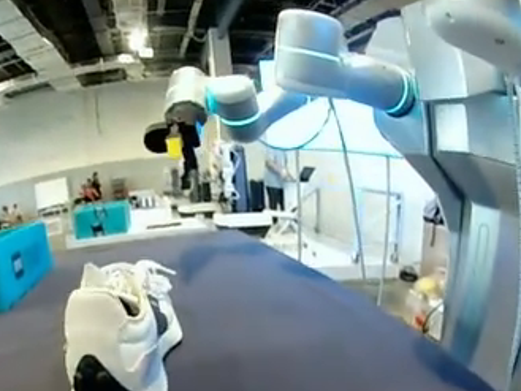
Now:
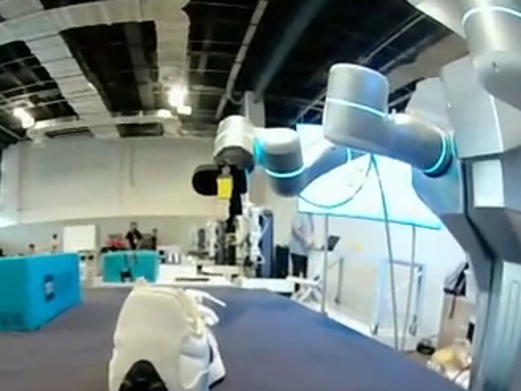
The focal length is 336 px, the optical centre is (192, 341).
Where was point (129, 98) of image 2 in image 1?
[87, 48]
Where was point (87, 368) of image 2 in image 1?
[58, 344]
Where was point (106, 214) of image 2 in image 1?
[76, 165]
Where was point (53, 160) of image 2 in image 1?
[15, 120]
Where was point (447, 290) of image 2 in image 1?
[427, 219]
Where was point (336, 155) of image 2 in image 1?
[294, 98]
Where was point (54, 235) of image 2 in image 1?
[25, 195]
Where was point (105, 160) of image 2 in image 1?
[69, 112]
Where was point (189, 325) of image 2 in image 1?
[127, 314]
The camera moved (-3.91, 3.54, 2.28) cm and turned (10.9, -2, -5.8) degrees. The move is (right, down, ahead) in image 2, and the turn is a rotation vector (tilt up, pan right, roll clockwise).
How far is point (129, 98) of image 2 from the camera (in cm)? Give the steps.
Match in image 1: (87, 48)
Lens distortion: too large to triangulate
Depth ~ 534.5 cm
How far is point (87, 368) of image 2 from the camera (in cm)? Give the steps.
Match in image 1: (58, 344)
Lens distortion: too large to triangulate
Depth ~ 40.9 cm
